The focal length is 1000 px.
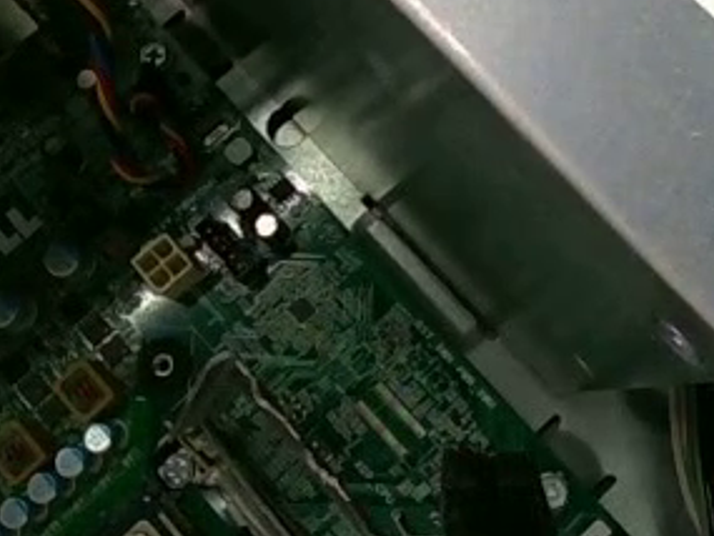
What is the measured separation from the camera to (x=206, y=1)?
22.2cm

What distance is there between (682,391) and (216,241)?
0.339ft

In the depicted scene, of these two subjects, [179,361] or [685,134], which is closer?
[685,134]

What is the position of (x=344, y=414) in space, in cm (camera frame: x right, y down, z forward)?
(-0.2, 3.2, 22.1)

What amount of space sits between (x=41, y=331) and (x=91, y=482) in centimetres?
3.5

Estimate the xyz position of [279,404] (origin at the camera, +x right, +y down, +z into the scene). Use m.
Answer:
(-0.016, 0.028, 0.216)

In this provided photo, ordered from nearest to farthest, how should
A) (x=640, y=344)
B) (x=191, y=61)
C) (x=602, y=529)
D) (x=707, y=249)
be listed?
(x=707, y=249)
(x=640, y=344)
(x=602, y=529)
(x=191, y=61)

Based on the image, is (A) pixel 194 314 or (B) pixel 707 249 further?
(A) pixel 194 314

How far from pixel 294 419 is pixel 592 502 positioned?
66 mm

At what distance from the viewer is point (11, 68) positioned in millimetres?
233

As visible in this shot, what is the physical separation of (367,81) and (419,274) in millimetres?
103

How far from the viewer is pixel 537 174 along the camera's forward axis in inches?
3.44

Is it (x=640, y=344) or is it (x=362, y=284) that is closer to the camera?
(x=640, y=344)

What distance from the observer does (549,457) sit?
21.6 centimetres

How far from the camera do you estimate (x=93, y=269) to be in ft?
0.752

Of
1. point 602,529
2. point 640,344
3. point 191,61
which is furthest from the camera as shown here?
point 191,61

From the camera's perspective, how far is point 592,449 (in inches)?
8.83

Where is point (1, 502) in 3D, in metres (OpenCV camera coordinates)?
(-0.075, 0.049, 0.223)

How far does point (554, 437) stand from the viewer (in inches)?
8.87

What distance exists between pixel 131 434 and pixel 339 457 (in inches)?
1.77

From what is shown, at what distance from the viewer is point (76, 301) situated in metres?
0.227

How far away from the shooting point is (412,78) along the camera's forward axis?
101 mm
